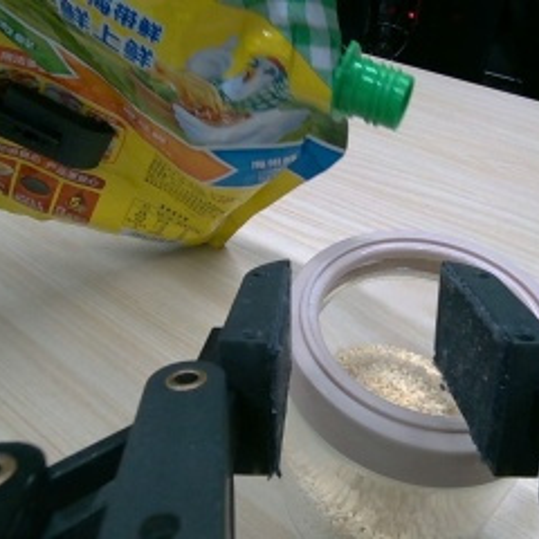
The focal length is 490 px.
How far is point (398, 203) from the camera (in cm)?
34.5
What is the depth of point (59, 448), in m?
0.194
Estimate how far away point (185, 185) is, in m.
0.223
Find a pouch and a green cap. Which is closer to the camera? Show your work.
Pouch: pixel (151, 135), depth ≈ 20.3 cm
Green cap: pixel (376, 93), depth ≈ 16.8 cm
Comparison: 16.8 < 20.3
Closer to the camera: green cap
